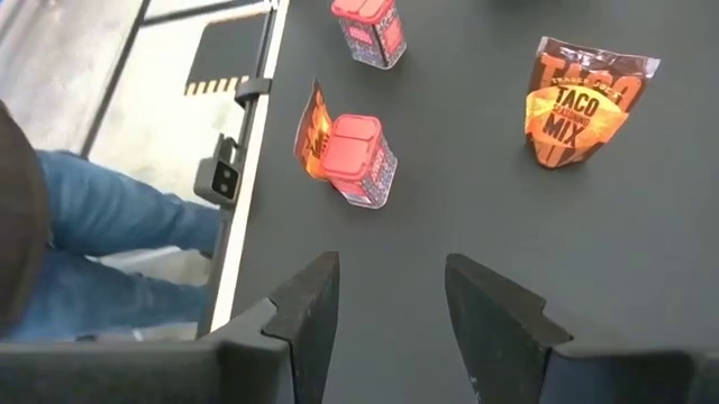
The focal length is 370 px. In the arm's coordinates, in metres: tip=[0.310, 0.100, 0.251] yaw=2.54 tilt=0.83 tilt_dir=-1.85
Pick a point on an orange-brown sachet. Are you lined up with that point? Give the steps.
Orange-brown sachet: pixel (588, 82)
Going straight down, the gripper lands at: (466, 330)
Error right in the picture ≈ 0.119 m
Error up in the picture ≈ 0.170 m
Picture right, in the arm's axes = (cos(yaw), sin(yaw)) = (cos(2.54), sin(2.54)) = (-0.824, 0.566)
Picture up, in the arm's axes = (-sin(yaw), cos(yaw)) = (-0.566, -0.824)
Move = error right × picture right + error up × picture up = 0.119 × (-0.824, 0.566) + 0.170 × (-0.566, -0.824) = (-0.194, -0.073) m
Target = tip + move = (0.310, 0.100) + (-0.194, -0.073) = (0.116, 0.027) m
Distance to move = √((-0.194)² + (-0.073)²) = 0.207 m
Lined up (within 0.02 m)? 0.207 ≥ 0.02, so no
